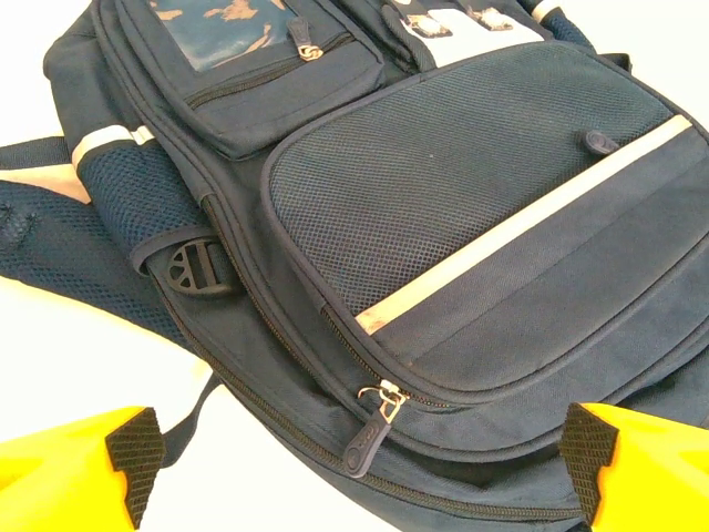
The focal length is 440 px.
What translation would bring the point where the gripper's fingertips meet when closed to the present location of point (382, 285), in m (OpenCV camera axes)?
(0.010, -0.026, 0.095)

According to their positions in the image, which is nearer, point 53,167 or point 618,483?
point 618,483

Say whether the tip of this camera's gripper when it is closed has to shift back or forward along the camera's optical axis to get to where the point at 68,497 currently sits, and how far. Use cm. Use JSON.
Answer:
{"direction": "back", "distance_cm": 2.7}

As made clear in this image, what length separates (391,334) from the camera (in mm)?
177

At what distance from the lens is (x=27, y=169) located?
0.27m

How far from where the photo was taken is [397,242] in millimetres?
198

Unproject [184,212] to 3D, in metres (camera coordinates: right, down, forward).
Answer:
(-0.092, -0.029, 0.233)

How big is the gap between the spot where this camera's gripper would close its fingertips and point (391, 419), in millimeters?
90

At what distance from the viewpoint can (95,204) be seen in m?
0.24

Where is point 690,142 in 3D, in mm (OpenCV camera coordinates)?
(188, -69, 241)

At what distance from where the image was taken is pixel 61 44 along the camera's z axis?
282 mm

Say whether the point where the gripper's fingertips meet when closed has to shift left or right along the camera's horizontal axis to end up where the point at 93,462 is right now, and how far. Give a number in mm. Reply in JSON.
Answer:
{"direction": "left", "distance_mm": 46}

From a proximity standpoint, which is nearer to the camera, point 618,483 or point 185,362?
point 618,483

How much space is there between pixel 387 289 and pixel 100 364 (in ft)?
0.60

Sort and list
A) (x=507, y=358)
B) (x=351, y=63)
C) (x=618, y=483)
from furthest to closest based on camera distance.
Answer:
(x=351, y=63), (x=507, y=358), (x=618, y=483)

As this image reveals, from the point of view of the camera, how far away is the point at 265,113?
0.23m

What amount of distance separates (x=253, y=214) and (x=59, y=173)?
15.3cm

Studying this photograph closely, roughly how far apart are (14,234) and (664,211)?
0.35 meters

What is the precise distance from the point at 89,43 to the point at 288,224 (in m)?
0.20

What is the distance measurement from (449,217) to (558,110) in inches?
4.13

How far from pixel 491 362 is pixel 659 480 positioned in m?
0.11

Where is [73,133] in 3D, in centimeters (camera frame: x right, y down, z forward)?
(-16.4, -7.7, 25.1)

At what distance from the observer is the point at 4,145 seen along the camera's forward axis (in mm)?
282

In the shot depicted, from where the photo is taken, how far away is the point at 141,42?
26.4 centimetres

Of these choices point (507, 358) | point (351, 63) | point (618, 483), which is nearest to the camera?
point (618, 483)

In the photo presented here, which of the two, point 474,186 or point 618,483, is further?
point 474,186

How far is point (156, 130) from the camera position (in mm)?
244
